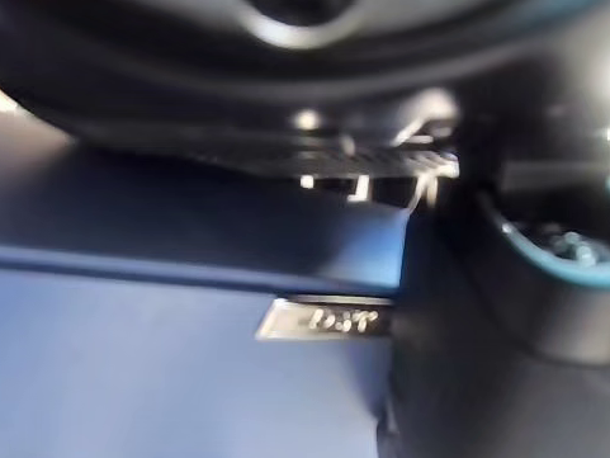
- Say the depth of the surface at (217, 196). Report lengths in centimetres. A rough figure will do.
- 8 centimetres
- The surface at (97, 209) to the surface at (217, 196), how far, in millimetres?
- 21 millimetres
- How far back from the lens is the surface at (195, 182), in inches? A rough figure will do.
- 3 inches
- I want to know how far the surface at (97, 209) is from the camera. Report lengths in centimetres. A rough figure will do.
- 7 centimetres
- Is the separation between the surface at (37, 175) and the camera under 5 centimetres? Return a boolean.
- false
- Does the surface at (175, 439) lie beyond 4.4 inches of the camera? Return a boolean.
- false
